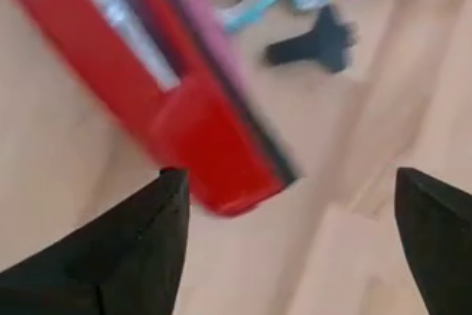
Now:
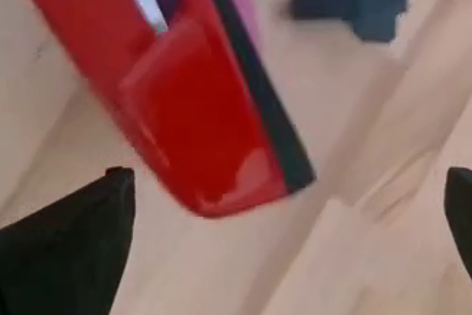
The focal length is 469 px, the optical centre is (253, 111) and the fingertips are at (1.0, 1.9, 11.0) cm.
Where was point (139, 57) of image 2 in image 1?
[160, 109]
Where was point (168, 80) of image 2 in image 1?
[185, 122]
